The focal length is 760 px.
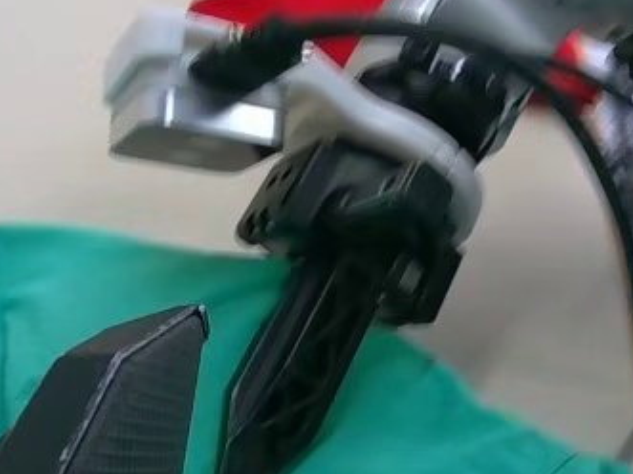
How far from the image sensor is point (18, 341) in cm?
23.1

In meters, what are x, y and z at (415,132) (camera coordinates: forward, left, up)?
(0.219, -0.029, 0.030)

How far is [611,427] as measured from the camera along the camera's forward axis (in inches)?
10.07

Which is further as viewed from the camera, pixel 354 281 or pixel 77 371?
pixel 354 281

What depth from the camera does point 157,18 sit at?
20.9cm

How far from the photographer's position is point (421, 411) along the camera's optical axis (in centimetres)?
24.2

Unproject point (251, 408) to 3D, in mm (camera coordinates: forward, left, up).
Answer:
(208, 18, -47)

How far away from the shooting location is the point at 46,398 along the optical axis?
0.072 meters

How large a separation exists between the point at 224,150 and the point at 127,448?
0.491 ft

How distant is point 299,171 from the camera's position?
223 millimetres

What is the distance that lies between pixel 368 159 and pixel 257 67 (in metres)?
0.042

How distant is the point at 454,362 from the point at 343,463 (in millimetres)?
66

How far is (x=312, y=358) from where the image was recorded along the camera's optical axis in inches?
8.64

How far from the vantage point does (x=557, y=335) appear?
0.289m

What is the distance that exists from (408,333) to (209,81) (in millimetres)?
120

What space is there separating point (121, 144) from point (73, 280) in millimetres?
61

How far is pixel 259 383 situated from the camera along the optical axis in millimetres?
212

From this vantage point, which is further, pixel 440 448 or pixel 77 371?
pixel 440 448

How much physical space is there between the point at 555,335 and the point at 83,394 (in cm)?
24.7

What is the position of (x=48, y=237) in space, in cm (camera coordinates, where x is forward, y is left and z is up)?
(26.6, 9.1, -0.1)

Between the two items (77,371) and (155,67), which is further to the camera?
(155,67)
